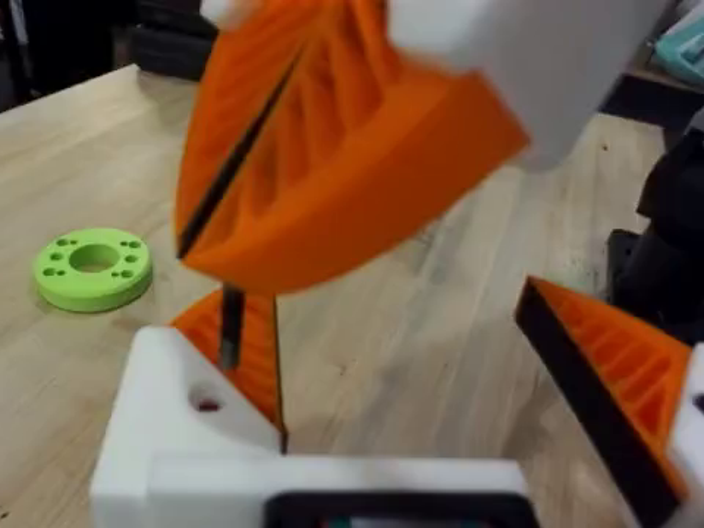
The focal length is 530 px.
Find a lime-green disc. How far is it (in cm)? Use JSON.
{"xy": [94, 263], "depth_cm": 44.3}
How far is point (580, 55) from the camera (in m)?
0.085
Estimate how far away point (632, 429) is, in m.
0.093
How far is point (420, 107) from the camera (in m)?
0.085
